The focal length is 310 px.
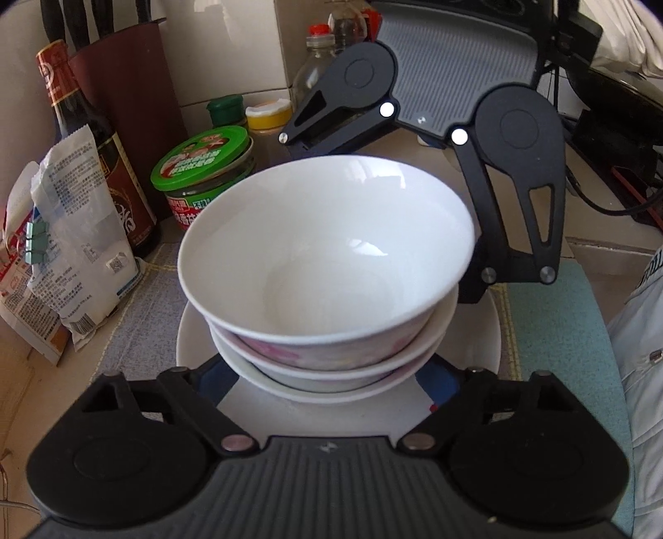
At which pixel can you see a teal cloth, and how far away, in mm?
(559, 353), 171 mm

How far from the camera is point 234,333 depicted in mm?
79

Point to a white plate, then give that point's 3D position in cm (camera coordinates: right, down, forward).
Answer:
(194, 331), at (-7.7, 3.1, 16.5)

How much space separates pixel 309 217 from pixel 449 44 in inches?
4.32

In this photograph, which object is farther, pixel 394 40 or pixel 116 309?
pixel 116 309

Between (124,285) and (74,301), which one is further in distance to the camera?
(124,285)

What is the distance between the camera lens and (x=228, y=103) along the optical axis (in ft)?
0.899

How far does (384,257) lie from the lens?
0.478 ft

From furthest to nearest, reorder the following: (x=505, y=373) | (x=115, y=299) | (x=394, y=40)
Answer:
1. (x=115, y=299)
2. (x=505, y=373)
3. (x=394, y=40)

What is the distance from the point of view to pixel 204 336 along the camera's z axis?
0.167 meters

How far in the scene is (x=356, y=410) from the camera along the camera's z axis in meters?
0.160

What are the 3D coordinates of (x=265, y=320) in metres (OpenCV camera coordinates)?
(-0.026, 0.017, 0.124)

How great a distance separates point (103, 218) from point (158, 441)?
23.1cm

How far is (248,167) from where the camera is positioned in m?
0.260

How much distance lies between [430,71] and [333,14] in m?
0.284

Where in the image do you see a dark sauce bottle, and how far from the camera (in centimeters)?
(99, 145), 19.3 centimeters

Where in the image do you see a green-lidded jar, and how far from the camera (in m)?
(203, 178), 0.229 m

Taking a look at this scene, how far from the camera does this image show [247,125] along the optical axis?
0.293m

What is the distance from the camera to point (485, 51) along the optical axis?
0.094 meters

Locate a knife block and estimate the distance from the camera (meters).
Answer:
(128, 83), 0.213 meters

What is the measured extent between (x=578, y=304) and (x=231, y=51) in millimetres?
420

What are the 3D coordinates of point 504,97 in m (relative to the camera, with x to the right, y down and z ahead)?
(0.074, -0.076, 0.098)
